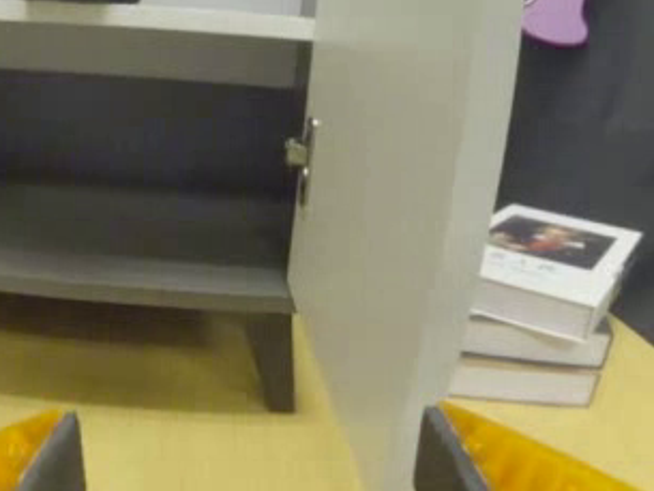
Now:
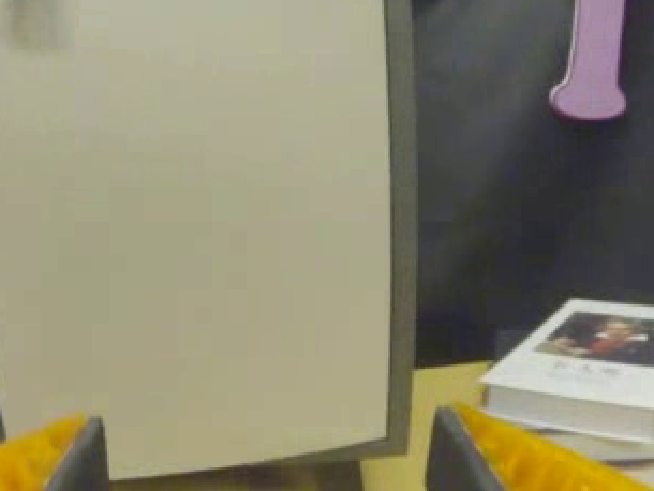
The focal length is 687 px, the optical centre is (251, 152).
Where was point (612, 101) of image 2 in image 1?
[574, 29]
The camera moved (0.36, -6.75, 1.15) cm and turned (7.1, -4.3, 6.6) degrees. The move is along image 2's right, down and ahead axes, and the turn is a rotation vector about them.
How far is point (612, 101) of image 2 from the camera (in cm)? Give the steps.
Same point in image 1: (574, 29)
Lens distortion: too large to triangulate
Depth ≈ 90.5 cm
